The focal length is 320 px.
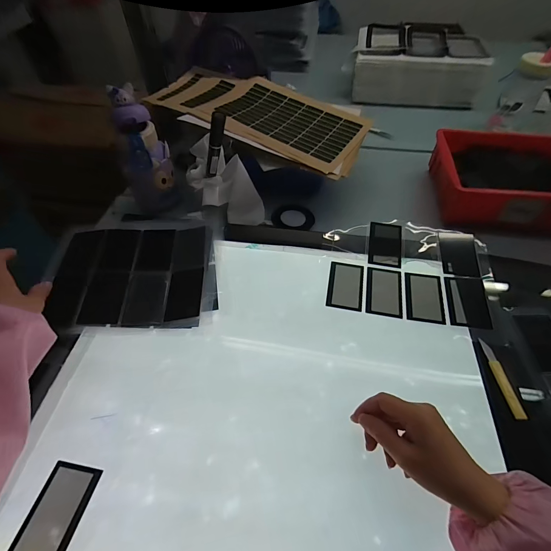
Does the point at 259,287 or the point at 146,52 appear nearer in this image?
the point at 259,287

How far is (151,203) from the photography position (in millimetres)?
586

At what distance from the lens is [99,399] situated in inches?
14.93

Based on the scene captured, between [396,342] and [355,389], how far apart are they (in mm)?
87

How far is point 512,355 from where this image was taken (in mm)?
424

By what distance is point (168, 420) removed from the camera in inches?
14.33

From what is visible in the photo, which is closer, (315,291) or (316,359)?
(316,359)

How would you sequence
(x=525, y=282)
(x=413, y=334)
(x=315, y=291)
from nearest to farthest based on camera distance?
(x=413, y=334) < (x=315, y=291) < (x=525, y=282)

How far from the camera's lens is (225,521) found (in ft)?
1.021

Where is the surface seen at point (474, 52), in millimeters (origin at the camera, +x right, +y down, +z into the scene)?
(516, -579, 821)

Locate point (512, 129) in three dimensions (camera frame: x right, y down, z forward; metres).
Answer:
(0.585, -0.360, 0.780)

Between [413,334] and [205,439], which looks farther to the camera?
[413,334]

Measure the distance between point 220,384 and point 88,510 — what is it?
172 millimetres

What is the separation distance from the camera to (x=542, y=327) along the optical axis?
1.507 ft

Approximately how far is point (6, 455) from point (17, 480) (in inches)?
3.37

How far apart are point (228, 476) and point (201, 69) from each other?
77.6 cm

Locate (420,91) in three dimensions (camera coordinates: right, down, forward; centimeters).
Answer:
(39.3, -49.8, 85.6)

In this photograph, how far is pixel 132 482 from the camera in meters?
0.329

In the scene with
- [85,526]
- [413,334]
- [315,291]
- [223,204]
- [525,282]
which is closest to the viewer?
[85,526]

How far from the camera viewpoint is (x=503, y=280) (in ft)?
4.540

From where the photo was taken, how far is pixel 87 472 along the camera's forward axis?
0.333 m

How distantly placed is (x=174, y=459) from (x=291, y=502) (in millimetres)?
130

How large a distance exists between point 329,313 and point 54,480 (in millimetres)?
367
